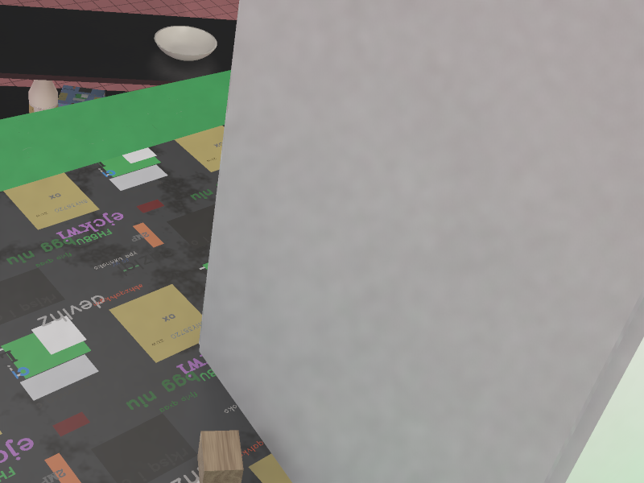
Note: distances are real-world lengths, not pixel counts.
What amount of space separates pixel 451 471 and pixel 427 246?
0.381ft

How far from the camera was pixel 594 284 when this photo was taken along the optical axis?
0.35 m

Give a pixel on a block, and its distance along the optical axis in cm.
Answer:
(220, 457), 58.8 cm

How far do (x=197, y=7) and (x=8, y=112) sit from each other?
107.8cm

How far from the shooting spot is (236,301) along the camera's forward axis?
61.8 centimetres

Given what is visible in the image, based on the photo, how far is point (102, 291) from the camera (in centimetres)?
72.4

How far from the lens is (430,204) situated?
423 millimetres

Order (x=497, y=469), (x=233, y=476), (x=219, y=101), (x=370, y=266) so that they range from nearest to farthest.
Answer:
(x=497, y=469)
(x=370, y=266)
(x=233, y=476)
(x=219, y=101)

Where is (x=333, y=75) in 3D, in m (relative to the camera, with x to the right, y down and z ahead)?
(0.006, -0.083, 0.461)

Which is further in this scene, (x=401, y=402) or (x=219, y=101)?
(x=219, y=101)

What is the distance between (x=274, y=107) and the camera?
1.692 ft

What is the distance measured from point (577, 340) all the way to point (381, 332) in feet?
0.44

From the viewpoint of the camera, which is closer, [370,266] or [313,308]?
[370,266]

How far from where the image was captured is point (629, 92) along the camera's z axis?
1.045 ft

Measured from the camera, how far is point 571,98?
0.34 metres

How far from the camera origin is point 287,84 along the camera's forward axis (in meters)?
0.50

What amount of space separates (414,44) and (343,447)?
251 millimetres

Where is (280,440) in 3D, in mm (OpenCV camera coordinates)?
(-27, 132, 614)
